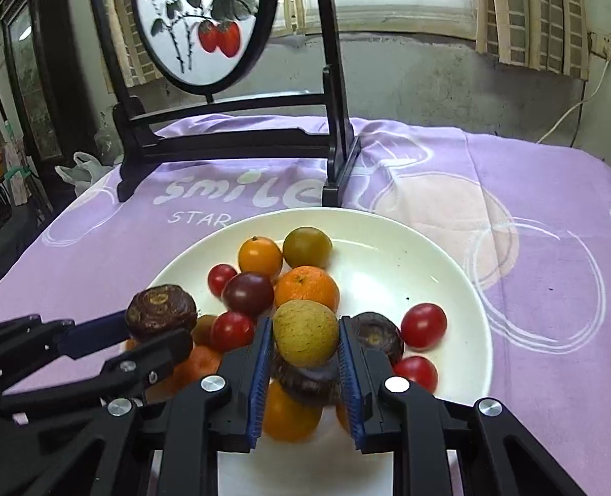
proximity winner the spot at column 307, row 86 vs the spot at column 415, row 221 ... spot at column 415, row 221
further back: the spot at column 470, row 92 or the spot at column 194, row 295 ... spot at column 470, row 92
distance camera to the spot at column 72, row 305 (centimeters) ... 27.1
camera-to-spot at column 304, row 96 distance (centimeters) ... 32.5
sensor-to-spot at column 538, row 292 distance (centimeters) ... 20.5
